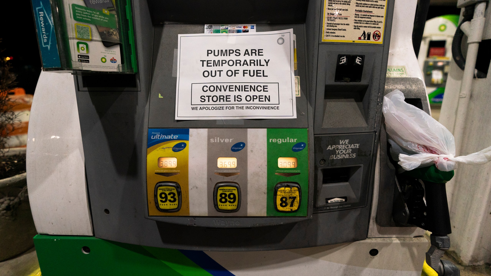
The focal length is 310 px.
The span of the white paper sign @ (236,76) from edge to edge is 28 cm.
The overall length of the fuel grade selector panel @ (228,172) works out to 37 cm.
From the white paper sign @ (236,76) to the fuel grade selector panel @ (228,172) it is 23 cm.
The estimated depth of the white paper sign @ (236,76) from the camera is 76 cm.
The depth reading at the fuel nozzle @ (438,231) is 72 cm.
